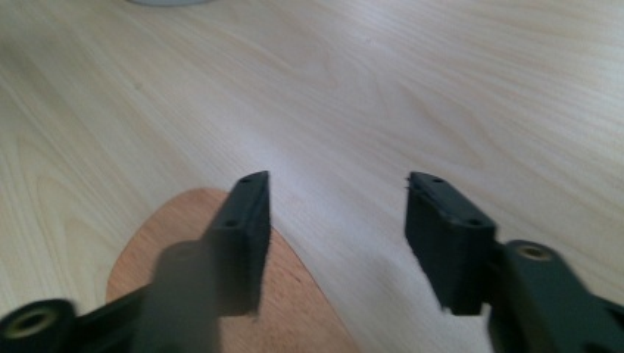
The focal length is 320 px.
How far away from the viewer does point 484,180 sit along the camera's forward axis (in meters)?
0.158

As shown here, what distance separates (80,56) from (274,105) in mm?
170

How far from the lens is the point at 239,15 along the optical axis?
0.810ft

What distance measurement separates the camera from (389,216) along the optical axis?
15.4 cm

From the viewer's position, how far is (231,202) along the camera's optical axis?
82mm

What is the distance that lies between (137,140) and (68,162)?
44mm

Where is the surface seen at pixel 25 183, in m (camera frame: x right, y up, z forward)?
(-0.171, -0.004, 0.190)

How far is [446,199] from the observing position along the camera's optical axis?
8.1 centimetres

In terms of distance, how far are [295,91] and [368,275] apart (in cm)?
11.9

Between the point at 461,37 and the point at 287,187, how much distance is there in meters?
0.152

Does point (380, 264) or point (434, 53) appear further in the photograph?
point (434, 53)

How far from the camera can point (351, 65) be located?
0.677 ft

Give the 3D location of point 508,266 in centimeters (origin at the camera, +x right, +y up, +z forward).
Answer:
(3.9, -1.8, 6.3)

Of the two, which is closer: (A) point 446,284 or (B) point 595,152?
(A) point 446,284

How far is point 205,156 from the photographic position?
18.4 centimetres

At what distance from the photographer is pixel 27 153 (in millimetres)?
202

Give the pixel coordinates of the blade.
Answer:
(221, 293)

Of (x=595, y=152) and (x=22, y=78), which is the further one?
(x=22, y=78)
